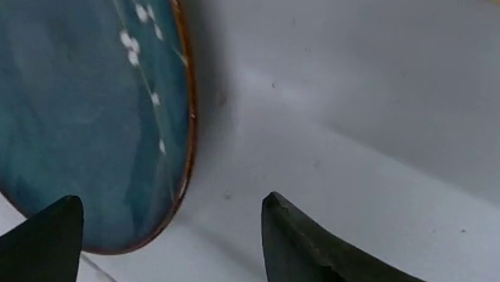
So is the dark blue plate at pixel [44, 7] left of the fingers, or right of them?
Left
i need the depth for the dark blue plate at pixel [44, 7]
21.6 centimetres
